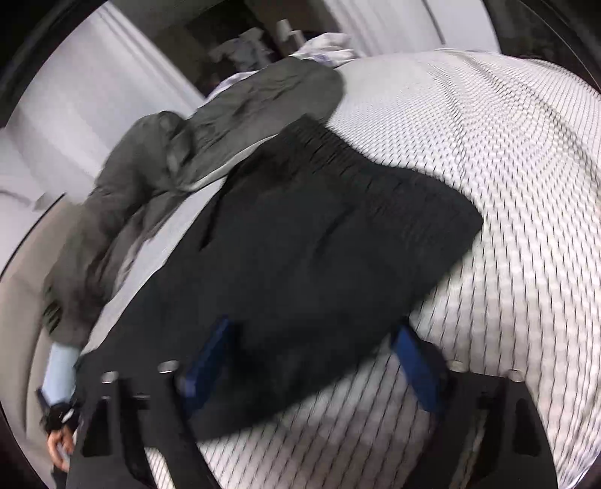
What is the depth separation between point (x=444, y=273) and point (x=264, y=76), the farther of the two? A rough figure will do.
Point (x=264, y=76) is 0.49 metres farther back.
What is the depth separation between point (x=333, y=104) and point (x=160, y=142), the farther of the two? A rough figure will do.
Point (x=160, y=142) is 0.17 metres farther back.
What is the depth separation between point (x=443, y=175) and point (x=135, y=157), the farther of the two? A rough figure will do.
Point (x=135, y=157) is 0.38 metres farther back.
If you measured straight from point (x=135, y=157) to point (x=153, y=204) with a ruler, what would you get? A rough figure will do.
Just about 0.18 metres.
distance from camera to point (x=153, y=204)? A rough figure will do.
The camera is 0.58 metres from point (x=153, y=204).
